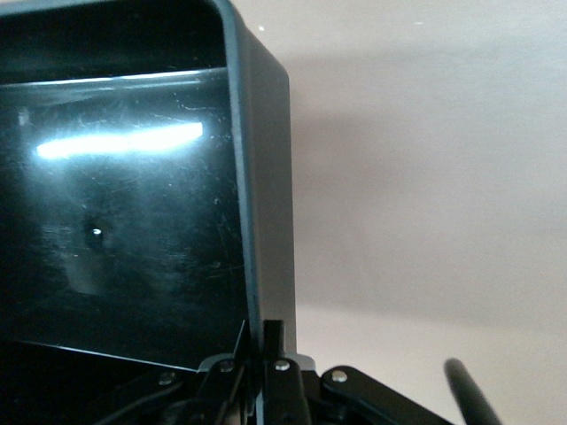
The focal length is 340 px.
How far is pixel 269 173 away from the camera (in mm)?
131

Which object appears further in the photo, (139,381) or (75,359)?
(75,359)

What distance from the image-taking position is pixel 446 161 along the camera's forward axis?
1.024 ft

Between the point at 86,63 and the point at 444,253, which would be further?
the point at 444,253

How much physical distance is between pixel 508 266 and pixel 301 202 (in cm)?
20.9

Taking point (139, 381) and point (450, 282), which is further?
point (450, 282)

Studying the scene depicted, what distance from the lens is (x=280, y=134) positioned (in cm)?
14.9

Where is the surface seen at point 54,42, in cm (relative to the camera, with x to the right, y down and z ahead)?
(-10.1, -7.5, 14.9)

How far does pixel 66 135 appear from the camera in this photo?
23.0cm

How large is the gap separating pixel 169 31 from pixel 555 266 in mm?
365

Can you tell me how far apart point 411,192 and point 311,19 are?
0.185m

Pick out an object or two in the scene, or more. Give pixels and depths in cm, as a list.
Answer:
- wall (267,196): 12.6 cm

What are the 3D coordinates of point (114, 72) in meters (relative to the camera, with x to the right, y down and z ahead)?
(-0.102, -0.085, 0.203)

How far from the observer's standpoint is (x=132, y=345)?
10.06 inches

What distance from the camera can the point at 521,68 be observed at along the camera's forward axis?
0.899 feet

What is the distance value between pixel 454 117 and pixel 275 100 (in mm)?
223

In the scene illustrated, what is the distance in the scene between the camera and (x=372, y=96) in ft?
1.027

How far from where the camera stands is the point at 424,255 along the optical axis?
1.133 ft
